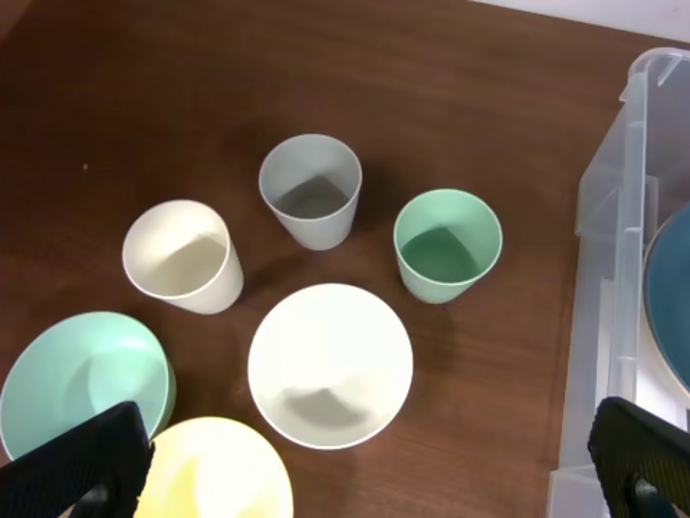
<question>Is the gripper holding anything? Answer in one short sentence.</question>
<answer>The gripper doesn't appear to be holding anything.</answer>
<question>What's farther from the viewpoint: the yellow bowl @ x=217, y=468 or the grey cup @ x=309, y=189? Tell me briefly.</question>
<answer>The grey cup lies farther out.</answer>
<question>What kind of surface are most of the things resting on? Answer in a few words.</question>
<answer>A dark brown wooden surface</answer>
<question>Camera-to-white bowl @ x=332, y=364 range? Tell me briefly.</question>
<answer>38.6cm or so.</answer>
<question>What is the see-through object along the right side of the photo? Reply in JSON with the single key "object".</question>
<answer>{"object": "clear plastic bin"}</answer>
